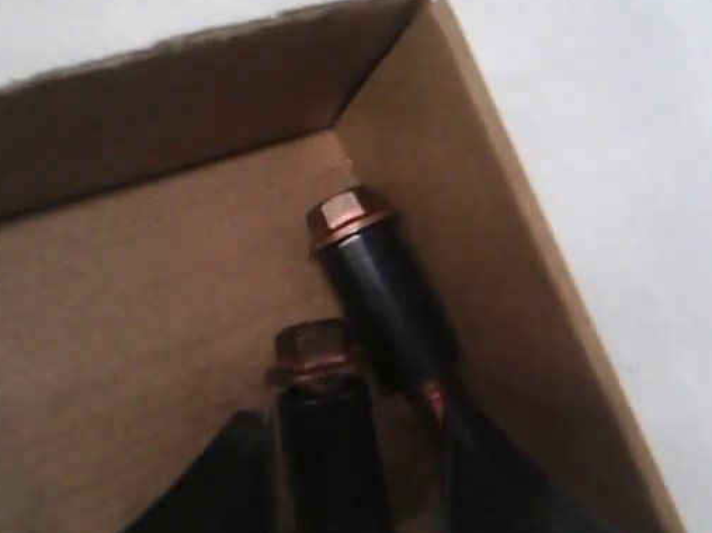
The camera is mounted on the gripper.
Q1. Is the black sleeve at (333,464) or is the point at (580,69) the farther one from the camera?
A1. the point at (580,69)

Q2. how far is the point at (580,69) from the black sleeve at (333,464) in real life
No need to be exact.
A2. 13cm

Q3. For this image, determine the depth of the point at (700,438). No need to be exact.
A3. 17cm

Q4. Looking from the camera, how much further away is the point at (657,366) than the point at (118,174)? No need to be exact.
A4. 4cm

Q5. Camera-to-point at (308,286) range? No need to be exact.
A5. 15cm

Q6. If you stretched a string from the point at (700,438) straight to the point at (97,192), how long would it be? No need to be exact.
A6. 15cm

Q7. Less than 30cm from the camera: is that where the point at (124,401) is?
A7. yep

